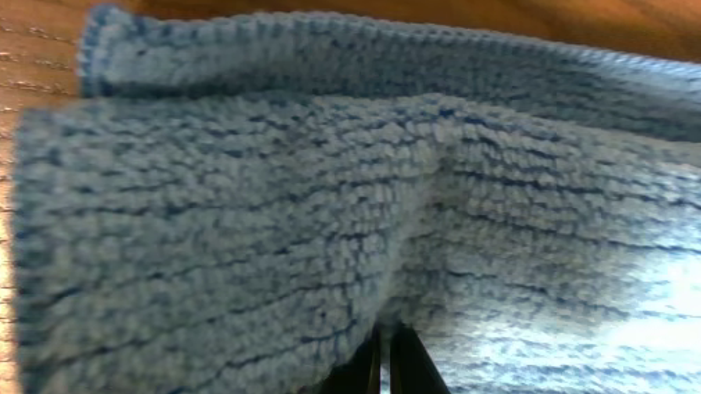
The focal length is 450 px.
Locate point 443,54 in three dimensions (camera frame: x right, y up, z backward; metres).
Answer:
(0.018, 0.028, -0.087)

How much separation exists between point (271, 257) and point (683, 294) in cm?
10.1

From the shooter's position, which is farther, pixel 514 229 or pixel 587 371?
pixel 587 371

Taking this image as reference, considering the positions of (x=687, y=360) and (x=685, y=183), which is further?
(x=687, y=360)

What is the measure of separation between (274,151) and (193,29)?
0.071ft

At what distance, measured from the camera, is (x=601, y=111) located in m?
0.10

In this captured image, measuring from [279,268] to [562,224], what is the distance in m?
0.06

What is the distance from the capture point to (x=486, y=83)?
9.2 cm

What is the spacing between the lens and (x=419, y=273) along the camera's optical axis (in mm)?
90

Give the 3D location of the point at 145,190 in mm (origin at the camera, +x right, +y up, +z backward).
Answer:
(-28, 1, -64)

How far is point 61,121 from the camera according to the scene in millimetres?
62

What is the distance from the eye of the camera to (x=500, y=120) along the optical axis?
8.5 centimetres

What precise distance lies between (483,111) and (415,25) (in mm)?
21

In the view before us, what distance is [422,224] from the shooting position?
0.284 feet

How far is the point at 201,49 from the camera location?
70 mm

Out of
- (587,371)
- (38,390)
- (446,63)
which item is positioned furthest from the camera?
(587,371)

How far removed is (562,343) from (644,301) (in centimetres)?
2.2

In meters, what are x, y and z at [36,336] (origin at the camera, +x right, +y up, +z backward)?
(-0.041, -0.018, -0.062)

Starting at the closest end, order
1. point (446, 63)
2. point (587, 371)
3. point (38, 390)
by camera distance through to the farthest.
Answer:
1. point (38, 390)
2. point (446, 63)
3. point (587, 371)

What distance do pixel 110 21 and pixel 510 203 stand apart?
0.07 metres

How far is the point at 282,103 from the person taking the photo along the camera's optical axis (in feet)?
0.24

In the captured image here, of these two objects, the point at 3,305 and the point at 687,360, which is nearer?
the point at 3,305

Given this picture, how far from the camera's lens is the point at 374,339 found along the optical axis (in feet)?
0.29
